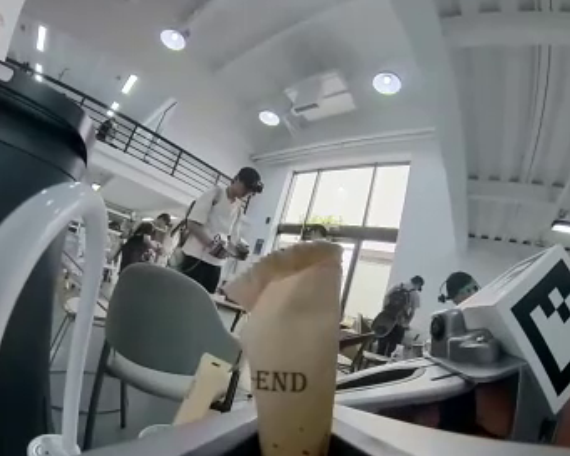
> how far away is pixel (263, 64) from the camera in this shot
510.4 cm or so.
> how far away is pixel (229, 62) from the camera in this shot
520.5 cm or so.
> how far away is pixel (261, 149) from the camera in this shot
733.4 cm or so.
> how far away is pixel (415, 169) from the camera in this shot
488.9 cm or so.
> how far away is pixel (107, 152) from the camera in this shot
459.6 cm or so.
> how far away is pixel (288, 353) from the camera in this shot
6.5 cm or so.
